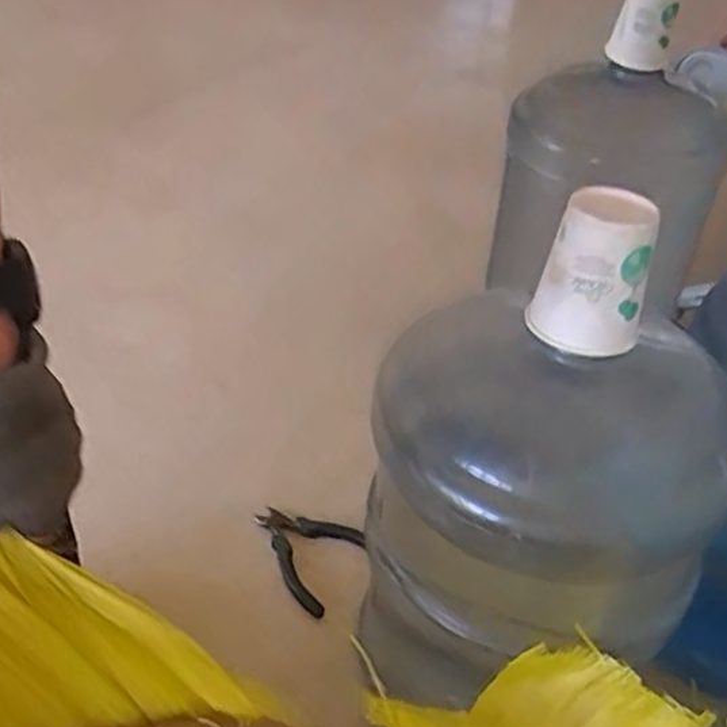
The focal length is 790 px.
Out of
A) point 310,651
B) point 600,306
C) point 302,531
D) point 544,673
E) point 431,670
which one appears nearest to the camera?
point 600,306

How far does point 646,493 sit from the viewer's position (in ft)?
1.566

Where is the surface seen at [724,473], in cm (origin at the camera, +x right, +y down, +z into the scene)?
(22.3, 6.8, 48.9)

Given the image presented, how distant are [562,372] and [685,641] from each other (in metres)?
0.393

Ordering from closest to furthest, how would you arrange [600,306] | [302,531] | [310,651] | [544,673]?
[600,306]
[544,673]
[310,651]
[302,531]

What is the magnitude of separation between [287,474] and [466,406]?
459mm

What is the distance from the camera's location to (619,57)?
89.4 centimetres

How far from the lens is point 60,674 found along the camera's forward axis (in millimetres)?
471

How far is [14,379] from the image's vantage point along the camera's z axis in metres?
0.398

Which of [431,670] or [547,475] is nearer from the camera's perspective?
[547,475]

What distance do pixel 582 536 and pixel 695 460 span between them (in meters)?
0.089

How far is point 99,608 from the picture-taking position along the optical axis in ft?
1.473

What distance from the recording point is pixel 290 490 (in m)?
0.905

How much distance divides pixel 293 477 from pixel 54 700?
0.467 m

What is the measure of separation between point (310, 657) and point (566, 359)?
0.446 meters

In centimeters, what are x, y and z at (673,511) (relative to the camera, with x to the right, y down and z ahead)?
(18.7, 8.9, 47.5)

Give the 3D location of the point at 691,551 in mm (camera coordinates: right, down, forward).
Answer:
(201, 116, 483)

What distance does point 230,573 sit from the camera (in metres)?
0.843

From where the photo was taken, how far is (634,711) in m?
0.514

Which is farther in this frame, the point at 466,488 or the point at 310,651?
the point at 310,651

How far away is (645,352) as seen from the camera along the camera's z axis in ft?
1.777

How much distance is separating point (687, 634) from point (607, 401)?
0.364 metres

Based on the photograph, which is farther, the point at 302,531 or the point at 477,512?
the point at 302,531
